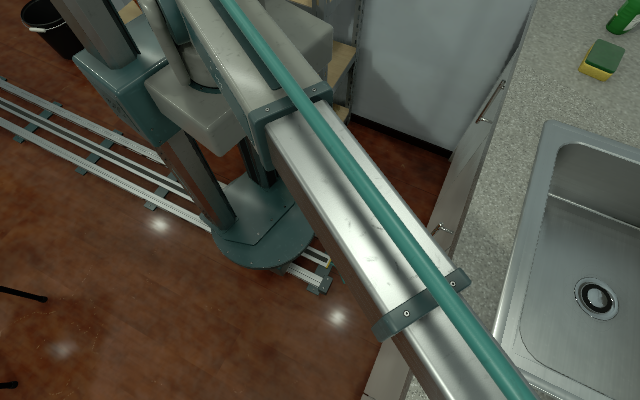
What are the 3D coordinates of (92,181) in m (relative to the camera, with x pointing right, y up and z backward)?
(-1.155, 0.094, -1.697)

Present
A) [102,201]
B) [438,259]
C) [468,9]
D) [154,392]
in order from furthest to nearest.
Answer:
[102,201] > [154,392] > [468,9] > [438,259]

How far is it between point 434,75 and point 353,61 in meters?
0.348

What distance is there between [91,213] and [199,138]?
1.334 metres

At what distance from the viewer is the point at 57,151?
1.730 m

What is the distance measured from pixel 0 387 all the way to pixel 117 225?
2.314 feet

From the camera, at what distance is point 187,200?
1651 millimetres

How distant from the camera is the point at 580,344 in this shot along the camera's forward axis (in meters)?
0.682

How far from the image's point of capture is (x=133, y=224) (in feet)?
5.227

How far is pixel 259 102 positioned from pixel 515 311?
51.4 centimetres

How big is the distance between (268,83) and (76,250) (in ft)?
5.326

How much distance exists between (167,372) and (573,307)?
1365 mm

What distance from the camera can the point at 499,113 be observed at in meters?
0.740

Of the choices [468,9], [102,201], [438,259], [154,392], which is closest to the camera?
[438,259]

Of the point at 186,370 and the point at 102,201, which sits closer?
the point at 186,370

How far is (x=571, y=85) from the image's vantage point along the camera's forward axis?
0.771m

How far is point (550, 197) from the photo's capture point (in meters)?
0.832

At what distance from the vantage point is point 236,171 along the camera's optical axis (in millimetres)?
1726

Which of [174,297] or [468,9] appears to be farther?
[174,297]

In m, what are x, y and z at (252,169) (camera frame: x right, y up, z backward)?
(-0.261, 0.118, -1.295)

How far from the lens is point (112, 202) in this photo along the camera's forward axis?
5.396 feet

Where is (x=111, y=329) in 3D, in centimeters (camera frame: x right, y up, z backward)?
(-86.3, -53.6, -138.4)

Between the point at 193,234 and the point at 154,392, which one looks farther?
the point at 193,234
